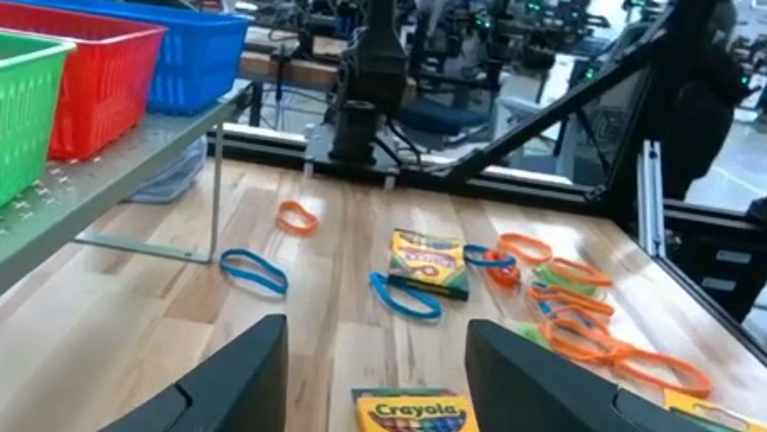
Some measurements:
<question>If this image were displayed normally, would the part of the blue basket seen at x=198, y=66 show up on the left or right half?</question>
<answer>Left</answer>
<question>In normalised coordinates running from -1 at the left edge to +1 at the right edge, is the blue basket seen at x=198, y=66's horizontal coordinate negative or positive?</question>
<answer>Negative</answer>
